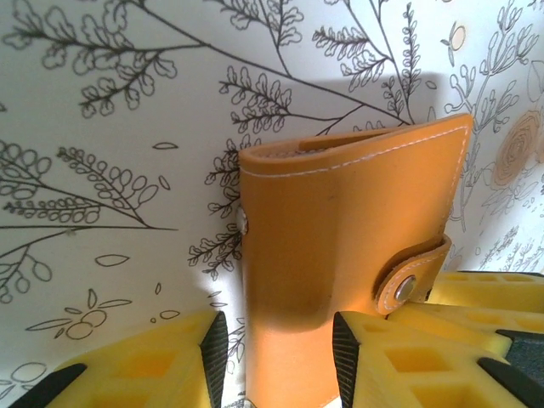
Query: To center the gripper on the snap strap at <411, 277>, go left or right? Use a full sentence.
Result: Measured against the claw, the snap strap at <411, 277> lies right.
